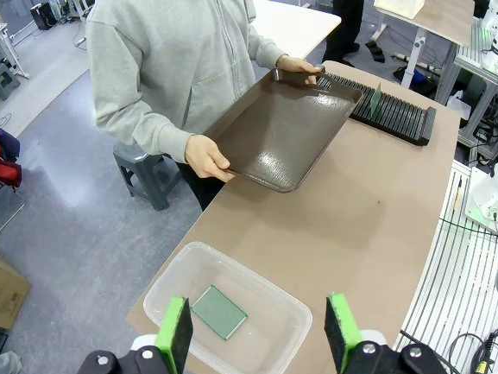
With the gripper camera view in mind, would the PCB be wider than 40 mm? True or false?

true

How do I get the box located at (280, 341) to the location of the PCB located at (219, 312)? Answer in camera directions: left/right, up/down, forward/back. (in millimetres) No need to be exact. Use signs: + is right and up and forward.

-141, 59, 39

